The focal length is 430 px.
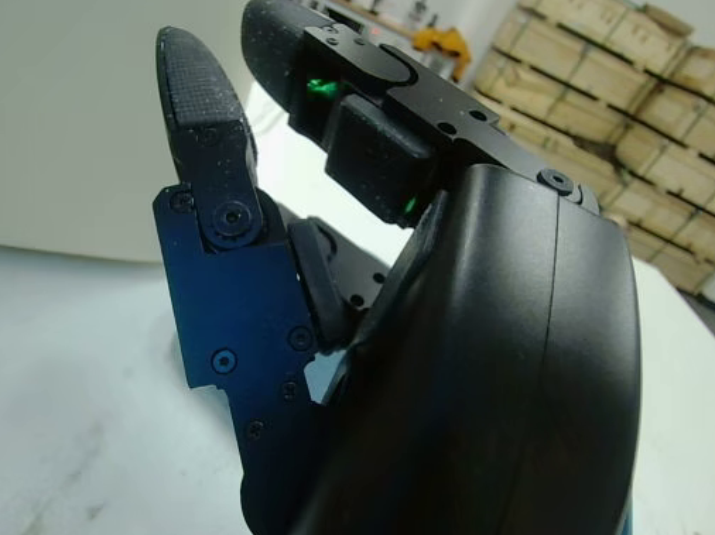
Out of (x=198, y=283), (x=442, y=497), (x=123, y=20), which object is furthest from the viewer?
(x=123, y=20)

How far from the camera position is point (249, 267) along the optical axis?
0.077 m

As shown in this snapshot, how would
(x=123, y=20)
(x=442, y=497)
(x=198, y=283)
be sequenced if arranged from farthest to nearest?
(x=123, y=20)
(x=198, y=283)
(x=442, y=497)

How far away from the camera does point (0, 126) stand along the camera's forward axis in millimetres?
168

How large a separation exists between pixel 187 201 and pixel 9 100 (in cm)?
14.9

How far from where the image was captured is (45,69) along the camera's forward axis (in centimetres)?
16.1

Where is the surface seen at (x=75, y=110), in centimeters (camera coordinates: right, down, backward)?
(-11.9, -6.6, -17.4)

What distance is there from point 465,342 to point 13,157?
0.210 metres

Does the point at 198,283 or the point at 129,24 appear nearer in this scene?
the point at 198,283

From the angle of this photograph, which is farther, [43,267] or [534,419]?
[43,267]

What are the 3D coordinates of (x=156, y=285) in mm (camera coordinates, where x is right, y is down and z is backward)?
(-107, 10, -223)

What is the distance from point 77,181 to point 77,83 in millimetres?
45

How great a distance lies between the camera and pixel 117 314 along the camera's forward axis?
0.656 feet

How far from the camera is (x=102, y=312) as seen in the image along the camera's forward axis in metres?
0.197

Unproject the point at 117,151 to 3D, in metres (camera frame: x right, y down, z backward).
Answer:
(-0.110, -0.053, -0.191)

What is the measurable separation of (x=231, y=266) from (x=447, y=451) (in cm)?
4.7

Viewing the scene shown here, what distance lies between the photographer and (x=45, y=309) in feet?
0.610

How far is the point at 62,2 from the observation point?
14.9 cm

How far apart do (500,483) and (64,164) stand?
0.698 feet

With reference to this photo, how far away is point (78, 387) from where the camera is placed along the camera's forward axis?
0.167 meters

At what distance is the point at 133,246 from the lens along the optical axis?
0.223 m

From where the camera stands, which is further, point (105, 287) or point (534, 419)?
point (105, 287)

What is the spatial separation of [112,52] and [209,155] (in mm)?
129
